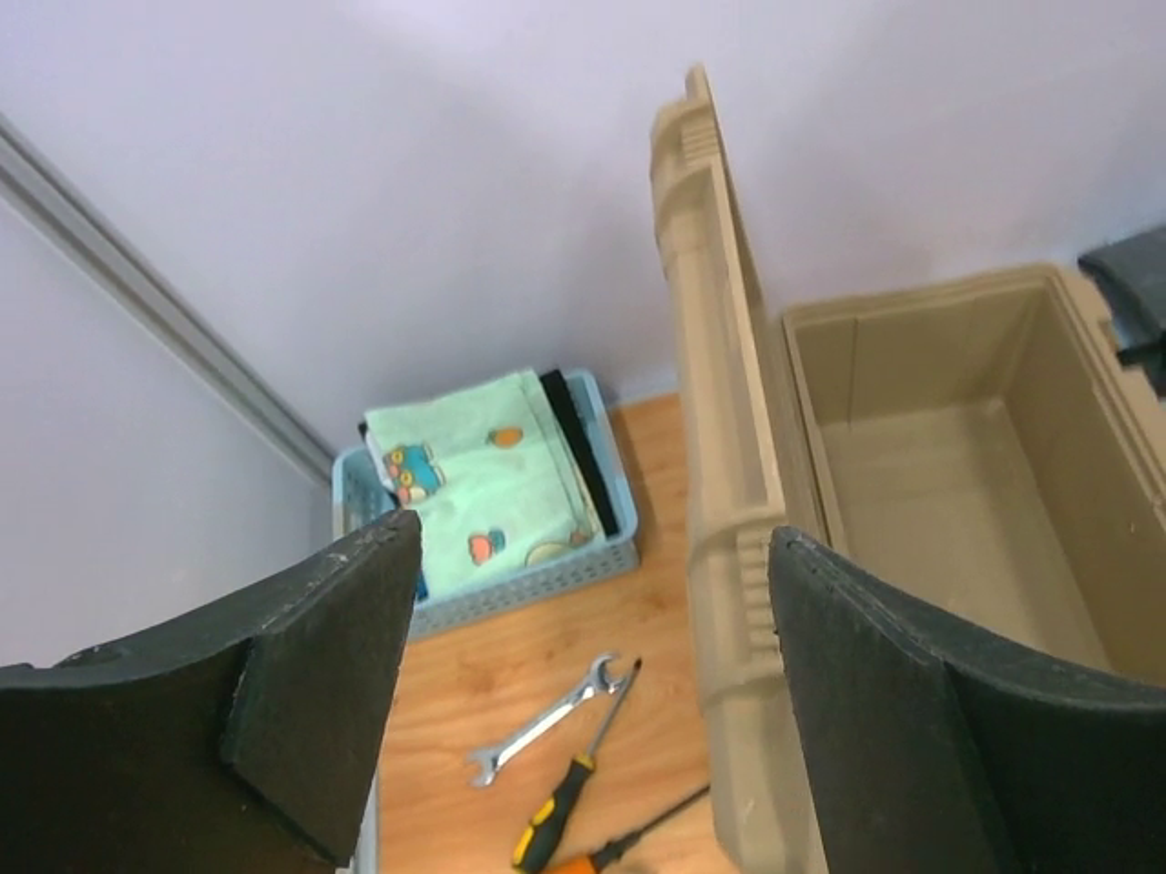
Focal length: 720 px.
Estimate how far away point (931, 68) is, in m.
0.581
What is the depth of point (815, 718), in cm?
11.5
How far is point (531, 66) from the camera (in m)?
0.525
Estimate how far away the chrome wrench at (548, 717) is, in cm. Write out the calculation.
True span ≈ 14.1 cm
Opposite edges: (479, 768), (607, 674)
Span in pixels = √((607 - 479)² + (768 - 674)²) = 159 px
Distance = focal length × true span / span in pixels = 720 × 14.1 / 159 = 63.8 cm
